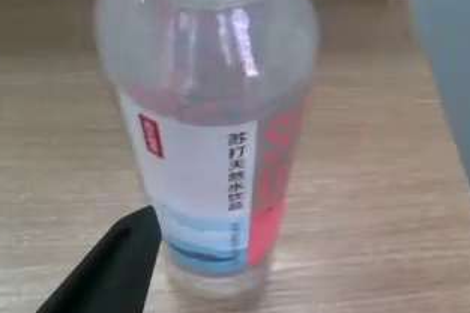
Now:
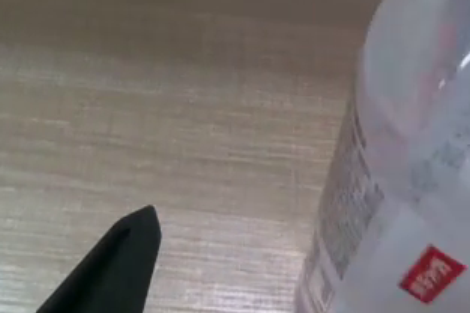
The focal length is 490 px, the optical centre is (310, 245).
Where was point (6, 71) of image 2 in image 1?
out of view
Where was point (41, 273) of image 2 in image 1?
out of view
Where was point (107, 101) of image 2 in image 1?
out of view
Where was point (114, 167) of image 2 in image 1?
[9, 146]
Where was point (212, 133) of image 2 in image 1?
[90, 107]
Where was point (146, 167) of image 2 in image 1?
[37, 142]
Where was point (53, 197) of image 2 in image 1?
out of view
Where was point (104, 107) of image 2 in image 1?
out of view
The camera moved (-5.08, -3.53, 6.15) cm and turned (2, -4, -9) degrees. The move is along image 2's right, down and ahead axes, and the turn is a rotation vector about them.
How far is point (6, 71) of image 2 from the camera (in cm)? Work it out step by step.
Same point in image 1: out of view, so can't triangulate
Estimated depth ≈ 24.8 cm
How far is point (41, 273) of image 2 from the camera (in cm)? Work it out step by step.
Same point in image 1: out of view, so can't triangulate
Estimated depth ≈ 20.9 cm
